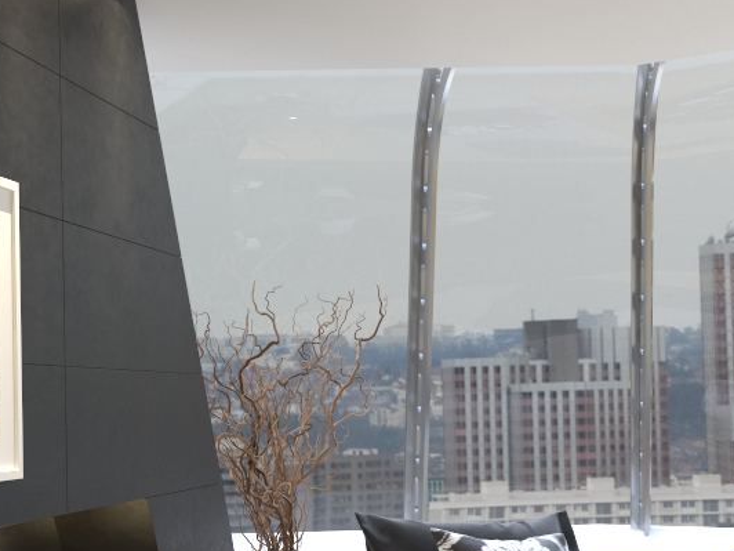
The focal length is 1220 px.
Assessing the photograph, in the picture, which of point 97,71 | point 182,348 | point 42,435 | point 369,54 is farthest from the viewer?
point 369,54

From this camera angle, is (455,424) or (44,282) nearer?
(44,282)

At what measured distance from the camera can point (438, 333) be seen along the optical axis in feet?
22.0

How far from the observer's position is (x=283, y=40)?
4891 millimetres

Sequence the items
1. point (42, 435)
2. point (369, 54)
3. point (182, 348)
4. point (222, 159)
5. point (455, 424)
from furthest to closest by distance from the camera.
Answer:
point (455, 424) > point (222, 159) > point (369, 54) > point (182, 348) > point (42, 435)

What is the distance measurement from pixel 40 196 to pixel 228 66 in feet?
6.20

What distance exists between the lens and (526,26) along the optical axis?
4859mm

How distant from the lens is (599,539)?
672 cm

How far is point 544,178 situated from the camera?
662cm

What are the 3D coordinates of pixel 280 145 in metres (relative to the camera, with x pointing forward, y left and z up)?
(6.39, 0.45, 0.67)

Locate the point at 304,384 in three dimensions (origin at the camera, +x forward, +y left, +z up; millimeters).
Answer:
(6357, 327, -568)

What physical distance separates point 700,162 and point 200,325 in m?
2.74

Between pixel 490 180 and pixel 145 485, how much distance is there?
122 inches

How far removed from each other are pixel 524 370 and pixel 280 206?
5.35 ft

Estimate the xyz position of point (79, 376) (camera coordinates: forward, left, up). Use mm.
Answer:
(3653, 873, -304)

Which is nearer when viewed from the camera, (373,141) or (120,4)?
(120,4)

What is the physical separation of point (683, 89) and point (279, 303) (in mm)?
2325

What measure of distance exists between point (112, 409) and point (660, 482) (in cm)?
403

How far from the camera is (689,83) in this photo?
6.37 metres

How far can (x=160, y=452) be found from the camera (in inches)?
168

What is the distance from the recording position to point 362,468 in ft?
22.3

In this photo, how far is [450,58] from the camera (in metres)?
5.25

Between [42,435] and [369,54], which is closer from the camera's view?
[42,435]
